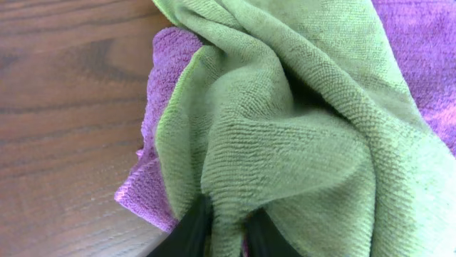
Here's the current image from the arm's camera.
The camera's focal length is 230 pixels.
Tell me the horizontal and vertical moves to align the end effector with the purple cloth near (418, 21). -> 15 centimetres to the right, 7 centimetres up
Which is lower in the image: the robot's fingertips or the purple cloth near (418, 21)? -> the robot's fingertips
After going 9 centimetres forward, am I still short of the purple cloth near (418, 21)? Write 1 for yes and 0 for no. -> 1
